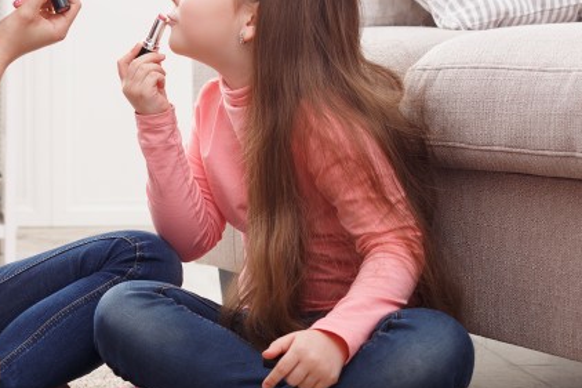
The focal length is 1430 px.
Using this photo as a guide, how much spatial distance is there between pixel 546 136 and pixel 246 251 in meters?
0.36

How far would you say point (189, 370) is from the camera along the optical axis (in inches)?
60.9

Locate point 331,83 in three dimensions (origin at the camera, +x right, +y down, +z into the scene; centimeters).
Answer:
(5, -13, 164)

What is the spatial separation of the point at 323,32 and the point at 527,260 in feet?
1.13

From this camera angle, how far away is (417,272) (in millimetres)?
1597

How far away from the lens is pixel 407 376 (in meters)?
1.50

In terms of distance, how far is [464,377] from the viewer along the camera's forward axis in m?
1.54

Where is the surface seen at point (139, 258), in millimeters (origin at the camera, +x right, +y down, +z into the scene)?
(-178, 77, 1684)

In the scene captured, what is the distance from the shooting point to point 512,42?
1.65 meters

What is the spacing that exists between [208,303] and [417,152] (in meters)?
0.30

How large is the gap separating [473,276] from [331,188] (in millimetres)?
211

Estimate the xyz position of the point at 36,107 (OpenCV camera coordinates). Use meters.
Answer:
(-0.62, -0.21, 3.45)

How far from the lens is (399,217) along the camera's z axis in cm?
160

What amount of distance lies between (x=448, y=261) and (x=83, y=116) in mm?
1902

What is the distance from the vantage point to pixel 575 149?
1.51 m

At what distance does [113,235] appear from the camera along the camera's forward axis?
5.60ft

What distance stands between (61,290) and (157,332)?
0.58 ft

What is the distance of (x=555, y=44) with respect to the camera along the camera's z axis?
1.59m
